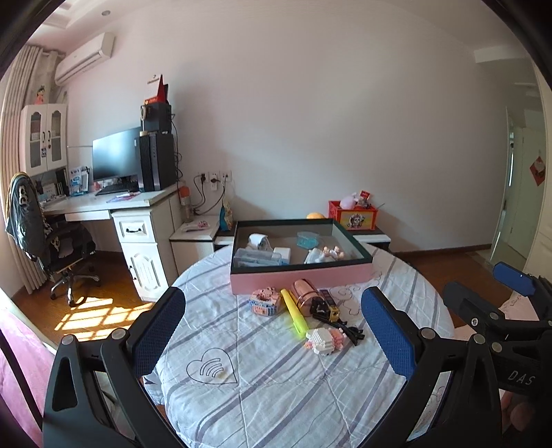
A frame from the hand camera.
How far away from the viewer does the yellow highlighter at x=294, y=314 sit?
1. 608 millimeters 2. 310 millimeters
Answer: 2. 310 millimeters
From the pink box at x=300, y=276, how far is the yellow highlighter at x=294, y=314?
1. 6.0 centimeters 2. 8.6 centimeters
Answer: 2. 8.6 centimeters
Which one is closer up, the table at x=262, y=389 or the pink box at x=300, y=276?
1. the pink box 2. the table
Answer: 2. the table
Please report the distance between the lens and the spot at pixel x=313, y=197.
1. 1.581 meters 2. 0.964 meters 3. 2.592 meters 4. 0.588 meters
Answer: 1. 1.581 meters
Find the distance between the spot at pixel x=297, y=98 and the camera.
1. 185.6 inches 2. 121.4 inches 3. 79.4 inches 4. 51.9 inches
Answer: 4. 51.9 inches
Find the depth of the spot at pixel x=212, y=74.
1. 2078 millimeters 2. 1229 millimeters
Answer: 2. 1229 millimeters
